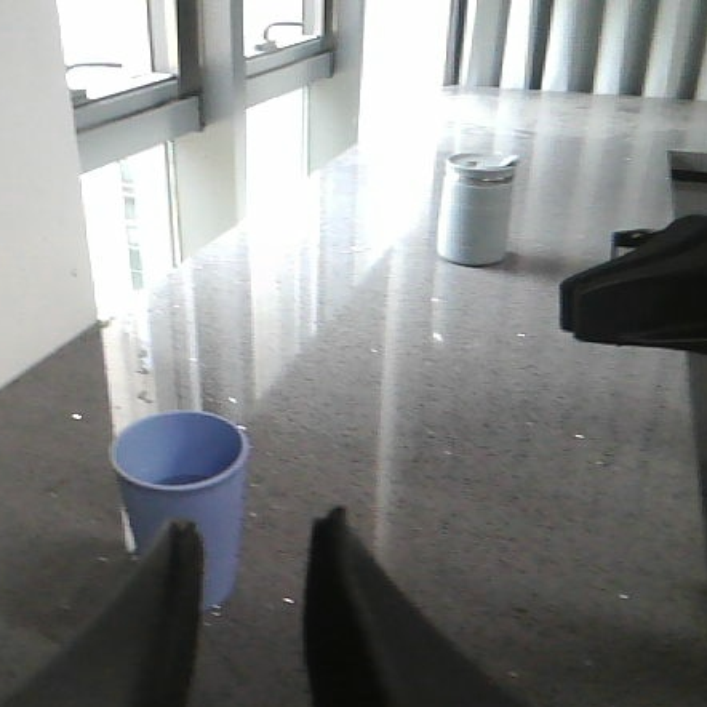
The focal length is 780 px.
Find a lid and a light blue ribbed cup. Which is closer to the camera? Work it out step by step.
Lid: at (477, 167), depth ≈ 94.5 cm
Light blue ribbed cup: at (179, 463), depth ≈ 50.2 cm
Depths: 50.2 < 94.5
Answer: light blue ribbed cup
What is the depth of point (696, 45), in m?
1.922
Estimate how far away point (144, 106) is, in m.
1.492
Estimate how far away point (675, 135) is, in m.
1.599
